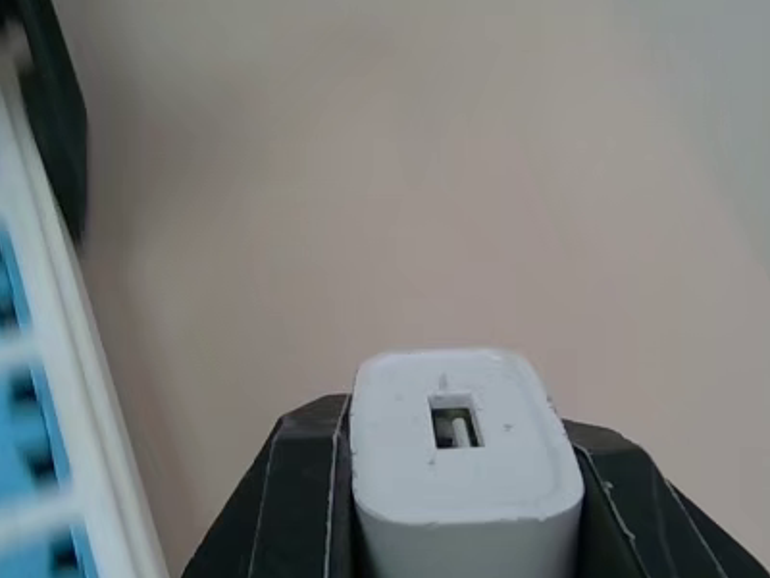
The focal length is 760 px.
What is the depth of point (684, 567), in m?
0.06
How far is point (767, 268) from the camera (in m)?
0.31
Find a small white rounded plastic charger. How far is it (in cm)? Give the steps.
Position in the image: (466, 530)
Edge pixels: (364, 570), (574, 567)
Size in pixels = √((574 − 364)² + (570 − 567)²) = 210 px
Actual size ≈ 2.0 cm
Depth = focal length × actual size / size in pixels = 760 × 2.0 / 210 = 7.2 cm
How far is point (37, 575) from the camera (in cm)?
17.1
